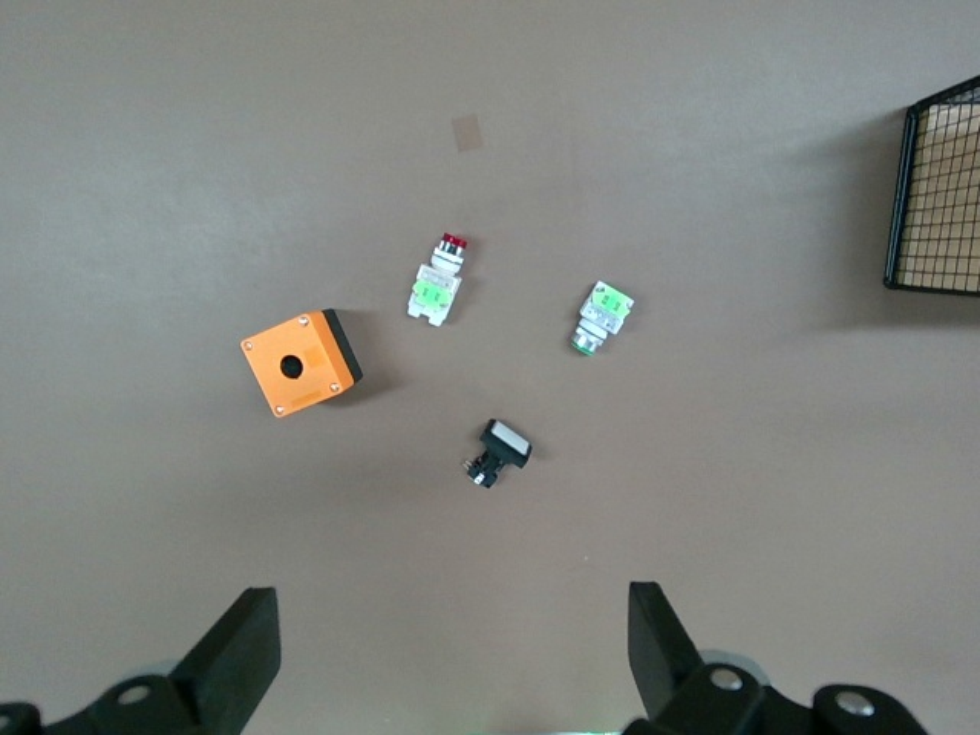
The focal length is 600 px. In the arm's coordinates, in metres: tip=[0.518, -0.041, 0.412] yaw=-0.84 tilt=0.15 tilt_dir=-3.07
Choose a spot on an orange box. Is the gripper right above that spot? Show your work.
Orange box: pixel (300, 360)
Going straight down, the gripper lands at: (523, 349)
Gap right in the image ≈ -0.200 m
Gap up in the image ≈ -0.001 m
Image right, in the arm's axes = (cos(yaw), sin(yaw)) = (cos(-0.84), sin(-0.84)) = (0.667, -0.745)
Image up, in the arm's axes = (-sin(yaw), cos(yaw)) = (0.745, 0.667)
Move = gap right · image right + gap up · image up = -0.200 · (0.667, -0.745) + (-0.001) · (0.745, 0.667) = (-0.134, 0.148) m
Goal = tip + move = (0.518, -0.041) + (-0.134, 0.148) = (0.384, 0.107) m
Length of the move = √((-0.134)² + 0.148²) = 0.200 m
Lined up (within 0.02 m)? 0.200 ≥ 0.02, so no
